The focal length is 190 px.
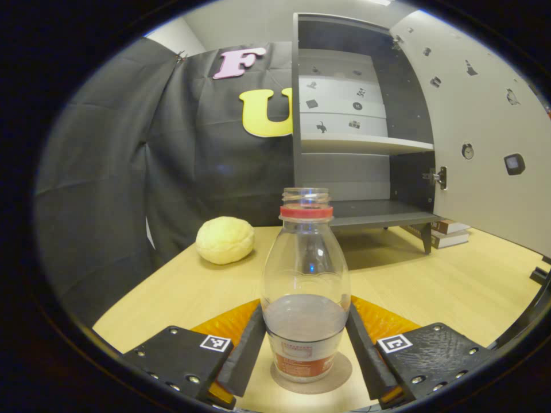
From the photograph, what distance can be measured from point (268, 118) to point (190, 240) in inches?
30.64

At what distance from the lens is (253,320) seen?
0.10m

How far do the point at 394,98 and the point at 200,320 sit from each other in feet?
3.10

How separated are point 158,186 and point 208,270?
2.068 feet

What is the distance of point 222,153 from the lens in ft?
2.60

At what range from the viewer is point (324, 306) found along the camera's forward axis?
0.09 metres

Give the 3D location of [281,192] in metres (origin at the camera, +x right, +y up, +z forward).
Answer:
(0.025, 0.070, 0.798)

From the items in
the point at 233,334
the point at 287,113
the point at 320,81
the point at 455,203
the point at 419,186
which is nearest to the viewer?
the point at 233,334

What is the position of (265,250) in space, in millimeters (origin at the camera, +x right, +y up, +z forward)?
(-36, -163, 587)

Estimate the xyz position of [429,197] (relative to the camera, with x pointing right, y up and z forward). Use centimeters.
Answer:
(42.5, 3.2, 38.1)

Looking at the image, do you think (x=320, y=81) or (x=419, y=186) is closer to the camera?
(x=419, y=186)

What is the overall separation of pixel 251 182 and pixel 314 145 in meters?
0.42

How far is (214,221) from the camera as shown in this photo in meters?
0.53

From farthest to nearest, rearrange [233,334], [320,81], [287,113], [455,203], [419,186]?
1. [287,113]
2. [320,81]
3. [419,186]
4. [455,203]
5. [233,334]

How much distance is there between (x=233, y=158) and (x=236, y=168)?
56 millimetres

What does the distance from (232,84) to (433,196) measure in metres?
1.08

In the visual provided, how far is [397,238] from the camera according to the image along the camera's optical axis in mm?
544

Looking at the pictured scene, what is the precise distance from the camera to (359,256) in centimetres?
46.6

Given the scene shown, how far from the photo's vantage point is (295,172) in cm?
35.8

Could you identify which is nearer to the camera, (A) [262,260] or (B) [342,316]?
(B) [342,316]

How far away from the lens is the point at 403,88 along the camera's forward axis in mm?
391

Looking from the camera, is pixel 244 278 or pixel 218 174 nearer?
pixel 244 278

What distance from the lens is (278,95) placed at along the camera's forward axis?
29.91 inches
